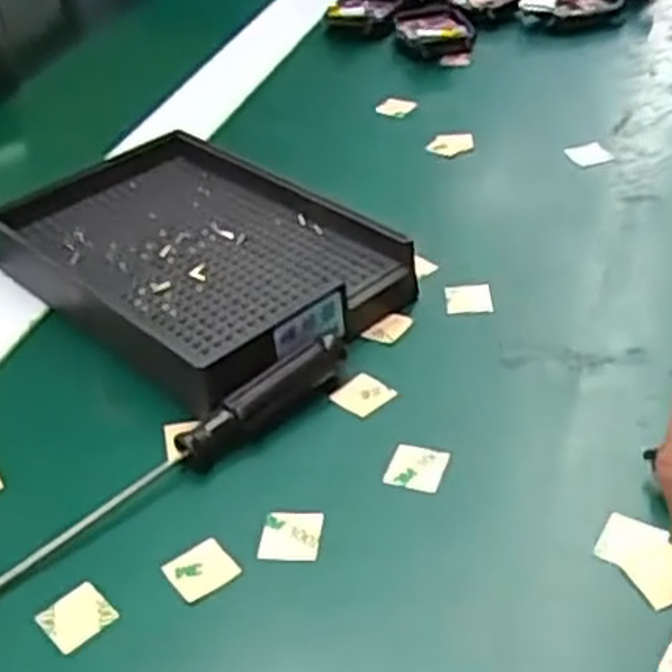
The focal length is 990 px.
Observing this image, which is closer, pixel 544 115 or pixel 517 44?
pixel 544 115

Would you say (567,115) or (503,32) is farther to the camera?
(503,32)

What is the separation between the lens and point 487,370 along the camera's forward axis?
30.6cm

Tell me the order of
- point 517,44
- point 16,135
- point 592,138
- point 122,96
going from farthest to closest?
point 16,135
point 122,96
point 517,44
point 592,138

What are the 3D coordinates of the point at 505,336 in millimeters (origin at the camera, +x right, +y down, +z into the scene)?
(55, 0, 318)

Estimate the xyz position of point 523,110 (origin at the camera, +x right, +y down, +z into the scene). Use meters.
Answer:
(0.085, -0.102, 0.443)

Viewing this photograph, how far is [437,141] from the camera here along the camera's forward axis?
16.65 inches

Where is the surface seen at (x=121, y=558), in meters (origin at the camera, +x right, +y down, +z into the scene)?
(-0.055, 0.057, 0.259)

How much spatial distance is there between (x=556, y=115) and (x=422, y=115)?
6.2 centimetres

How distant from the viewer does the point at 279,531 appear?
26.3 centimetres

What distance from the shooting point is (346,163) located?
17.68 inches

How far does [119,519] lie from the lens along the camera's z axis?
10.54 inches

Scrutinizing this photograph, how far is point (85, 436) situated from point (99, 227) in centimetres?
10.0

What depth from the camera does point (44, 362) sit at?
33.0 centimetres

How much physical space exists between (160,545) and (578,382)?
0.132 meters

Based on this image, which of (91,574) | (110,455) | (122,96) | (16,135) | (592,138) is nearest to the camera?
(91,574)

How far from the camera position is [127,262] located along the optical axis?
0.349 meters

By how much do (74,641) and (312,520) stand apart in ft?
0.214

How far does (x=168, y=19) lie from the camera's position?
944mm

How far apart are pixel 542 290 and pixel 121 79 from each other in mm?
802

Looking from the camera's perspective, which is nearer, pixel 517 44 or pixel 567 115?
pixel 567 115

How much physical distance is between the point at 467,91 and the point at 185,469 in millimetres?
269

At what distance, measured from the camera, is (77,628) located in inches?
9.64
